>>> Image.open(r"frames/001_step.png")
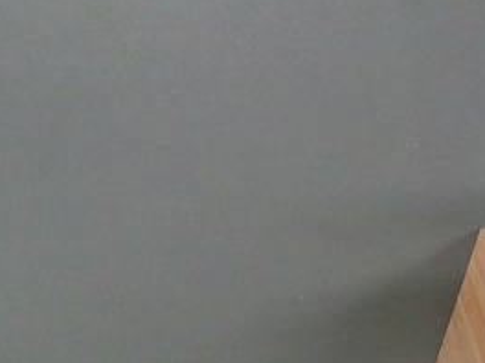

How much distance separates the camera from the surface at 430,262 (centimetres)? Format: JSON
{"value_cm": 56.2}
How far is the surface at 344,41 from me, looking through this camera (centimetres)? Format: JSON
{"value_cm": 53.4}
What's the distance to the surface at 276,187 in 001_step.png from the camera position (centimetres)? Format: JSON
{"value_cm": 56.5}
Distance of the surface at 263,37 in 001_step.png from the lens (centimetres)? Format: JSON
{"value_cm": 54.1}
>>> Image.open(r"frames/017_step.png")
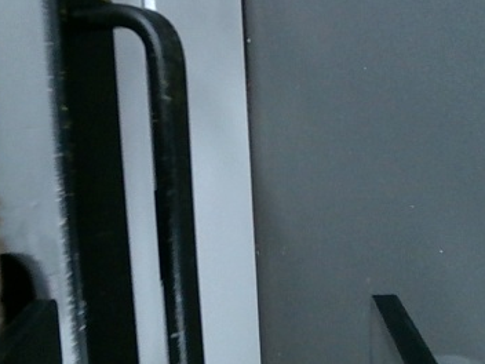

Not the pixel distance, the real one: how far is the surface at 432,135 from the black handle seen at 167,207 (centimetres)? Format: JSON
{"value_cm": 17.8}
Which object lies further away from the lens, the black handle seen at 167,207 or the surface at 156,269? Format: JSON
{"value": "surface at 156,269"}
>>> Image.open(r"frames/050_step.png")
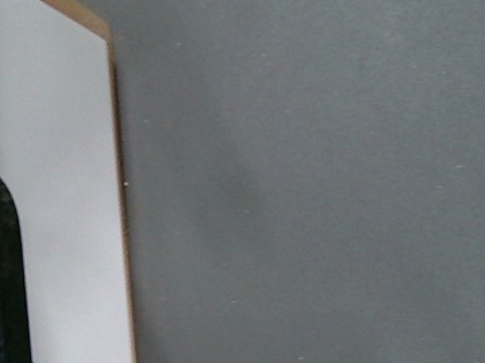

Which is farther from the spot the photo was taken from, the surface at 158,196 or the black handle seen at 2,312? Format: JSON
{"value": "surface at 158,196"}
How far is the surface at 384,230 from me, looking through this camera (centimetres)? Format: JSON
{"value_cm": 26.3}
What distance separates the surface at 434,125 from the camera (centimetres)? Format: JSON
{"value_cm": 26.0}
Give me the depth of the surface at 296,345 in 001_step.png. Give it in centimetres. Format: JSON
{"value_cm": 59.2}
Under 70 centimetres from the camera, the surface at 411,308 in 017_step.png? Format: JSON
{"value": true}
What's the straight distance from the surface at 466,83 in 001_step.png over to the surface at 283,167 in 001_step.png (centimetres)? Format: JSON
{"value_cm": 15.4}
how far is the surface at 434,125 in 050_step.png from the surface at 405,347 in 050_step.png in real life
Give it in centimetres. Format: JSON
{"value_cm": 10.9}
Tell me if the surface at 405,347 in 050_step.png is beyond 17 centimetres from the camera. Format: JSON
{"value": true}
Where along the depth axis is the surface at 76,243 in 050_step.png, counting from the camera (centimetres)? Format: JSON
{"value_cm": 22.7}
